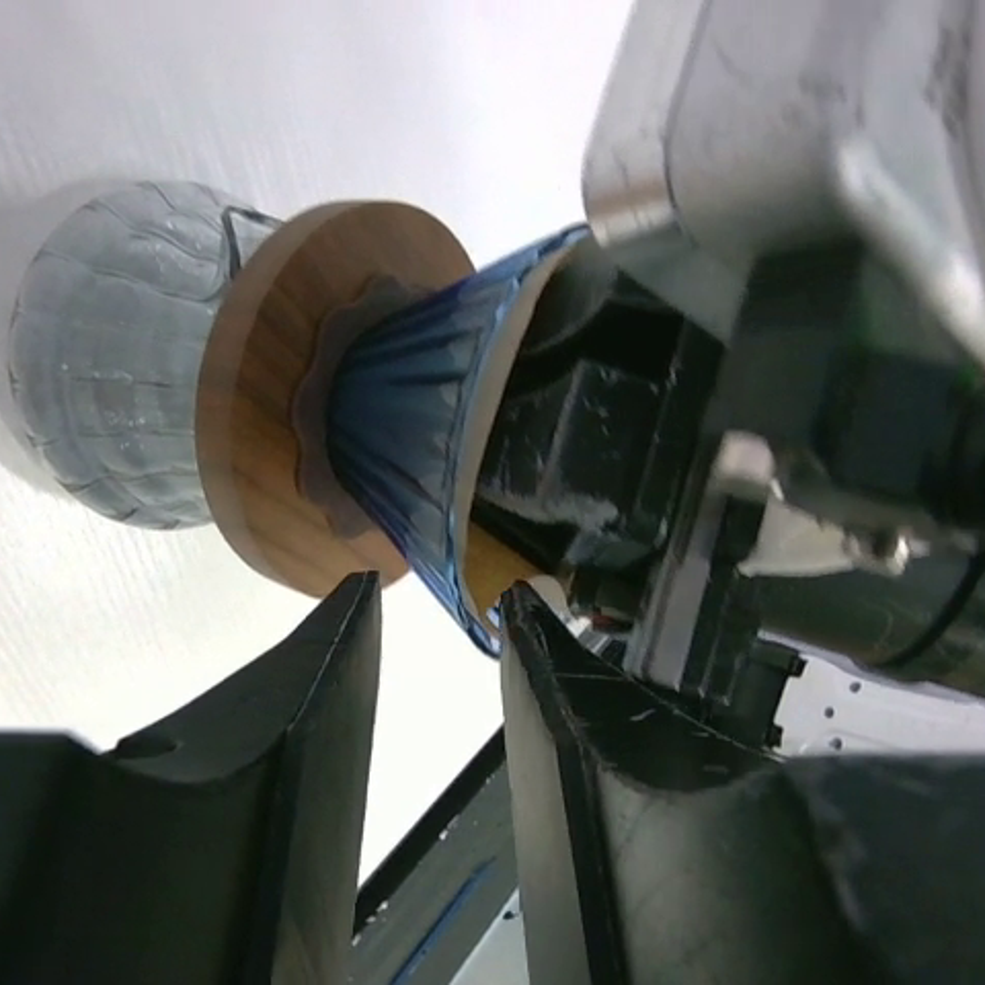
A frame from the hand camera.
(1) How far back from the lens is the blue ribbed cone near <417, 380>?
Solution: 0.155 meters.
(2) Can you confirm the jaws are lined up with the blue ribbed cone near <417, 380> to within 0.009 meters?
Solution: No.
